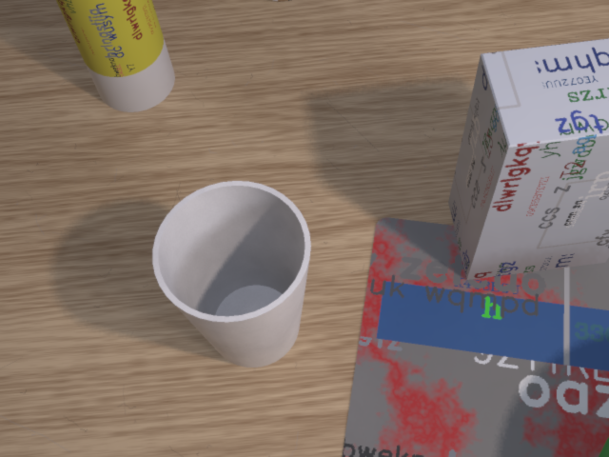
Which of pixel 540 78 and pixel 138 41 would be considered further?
pixel 138 41

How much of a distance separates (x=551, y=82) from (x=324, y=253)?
0.19 m

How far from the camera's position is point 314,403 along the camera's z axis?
0.45 meters

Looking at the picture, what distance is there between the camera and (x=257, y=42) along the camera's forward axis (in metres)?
0.60

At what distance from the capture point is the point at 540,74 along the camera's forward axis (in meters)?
0.37

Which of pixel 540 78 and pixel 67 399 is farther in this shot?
pixel 67 399

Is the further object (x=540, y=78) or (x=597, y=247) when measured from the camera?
(x=597, y=247)

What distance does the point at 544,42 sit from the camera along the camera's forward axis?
0.58m

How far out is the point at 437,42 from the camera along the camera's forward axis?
586 millimetres

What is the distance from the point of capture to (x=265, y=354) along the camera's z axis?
43.9cm

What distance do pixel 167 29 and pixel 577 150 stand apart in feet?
1.20

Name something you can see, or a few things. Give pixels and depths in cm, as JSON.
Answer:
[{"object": "box", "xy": [562, 152], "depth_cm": 36.4}, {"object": "cup", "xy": [237, 268], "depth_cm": 46.9}]

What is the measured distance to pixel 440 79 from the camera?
567 mm

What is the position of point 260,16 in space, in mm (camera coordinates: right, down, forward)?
(-36, -172, 609)

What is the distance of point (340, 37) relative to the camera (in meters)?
0.59

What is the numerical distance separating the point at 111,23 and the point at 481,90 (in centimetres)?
24.8

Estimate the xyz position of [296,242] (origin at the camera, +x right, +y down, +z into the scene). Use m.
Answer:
(-0.004, 0.008, 0.412)

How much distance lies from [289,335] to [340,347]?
44 mm
